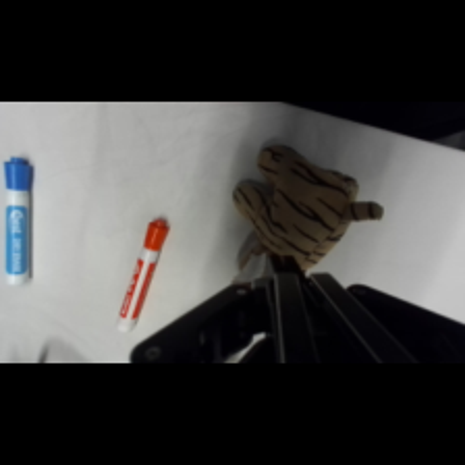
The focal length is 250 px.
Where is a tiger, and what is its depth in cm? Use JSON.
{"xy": [297, 208], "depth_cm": 19.3}
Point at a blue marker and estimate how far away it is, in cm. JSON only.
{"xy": [17, 219], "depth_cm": 23.6}
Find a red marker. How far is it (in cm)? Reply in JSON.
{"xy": [142, 272], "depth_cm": 24.1}
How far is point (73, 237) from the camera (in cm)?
25.2
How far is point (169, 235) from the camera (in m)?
0.249
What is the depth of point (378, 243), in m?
0.246
